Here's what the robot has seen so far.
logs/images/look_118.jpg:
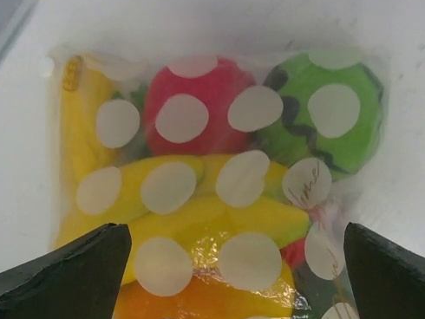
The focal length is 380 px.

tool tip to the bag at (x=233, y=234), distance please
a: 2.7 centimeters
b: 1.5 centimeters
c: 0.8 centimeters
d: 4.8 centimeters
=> d
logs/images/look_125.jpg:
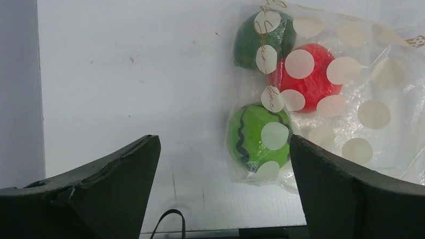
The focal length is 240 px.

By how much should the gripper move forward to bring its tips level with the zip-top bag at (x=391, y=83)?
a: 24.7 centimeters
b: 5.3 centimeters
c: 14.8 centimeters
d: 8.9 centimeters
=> d
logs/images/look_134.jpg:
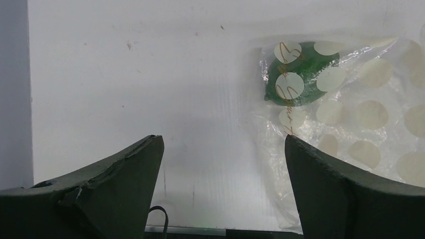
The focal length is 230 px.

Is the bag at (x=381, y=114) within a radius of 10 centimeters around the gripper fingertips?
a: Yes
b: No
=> b
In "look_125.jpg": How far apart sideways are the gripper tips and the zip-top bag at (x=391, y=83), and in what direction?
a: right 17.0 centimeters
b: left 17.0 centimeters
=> a
